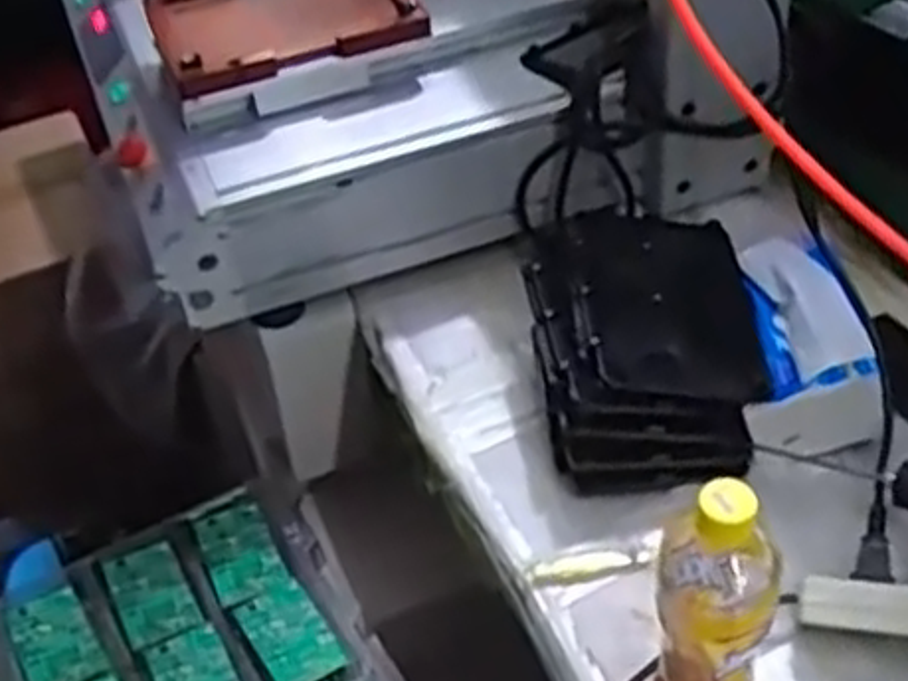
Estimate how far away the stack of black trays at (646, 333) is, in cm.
94.1
